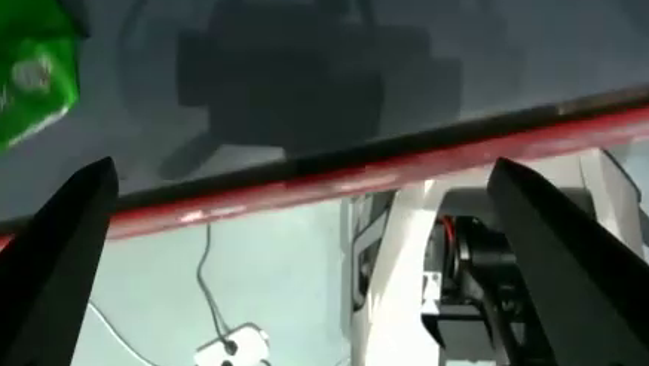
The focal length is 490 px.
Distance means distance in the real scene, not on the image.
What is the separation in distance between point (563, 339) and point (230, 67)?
0.148 metres

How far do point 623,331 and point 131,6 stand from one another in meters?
0.189

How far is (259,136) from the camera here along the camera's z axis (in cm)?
20.3

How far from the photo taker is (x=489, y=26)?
19.3cm

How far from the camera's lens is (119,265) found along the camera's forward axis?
116.9cm

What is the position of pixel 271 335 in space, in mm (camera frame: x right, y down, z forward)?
(-143, 400, 1254)

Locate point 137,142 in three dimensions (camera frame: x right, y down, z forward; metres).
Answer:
(-0.081, -0.017, 0.201)

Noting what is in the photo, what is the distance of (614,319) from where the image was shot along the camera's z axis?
88 mm

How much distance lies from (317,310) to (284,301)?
3.32 inches

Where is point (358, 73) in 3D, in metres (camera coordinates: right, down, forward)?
(0.013, -0.043, 0.196)

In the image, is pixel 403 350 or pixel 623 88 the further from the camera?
pixel 403 350

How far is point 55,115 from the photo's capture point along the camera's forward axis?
18.8 centimetres

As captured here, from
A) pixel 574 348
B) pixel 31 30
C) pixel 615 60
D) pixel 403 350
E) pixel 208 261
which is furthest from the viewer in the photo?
pixel 208 261

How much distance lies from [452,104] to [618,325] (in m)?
0.124

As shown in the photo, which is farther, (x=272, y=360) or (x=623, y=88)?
(x=272, y=360)

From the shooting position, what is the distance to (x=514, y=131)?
206 millimetres

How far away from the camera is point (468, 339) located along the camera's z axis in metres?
1.096

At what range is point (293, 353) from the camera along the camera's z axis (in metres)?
1.269

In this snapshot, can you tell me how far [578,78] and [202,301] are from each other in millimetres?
1152

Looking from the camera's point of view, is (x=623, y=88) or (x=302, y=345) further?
(x=302, y=345)

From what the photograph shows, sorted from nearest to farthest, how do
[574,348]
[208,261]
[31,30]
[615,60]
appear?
[574,348]
[31,30]
[615,60]
[208,261]

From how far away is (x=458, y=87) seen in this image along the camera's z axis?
0.647 ft
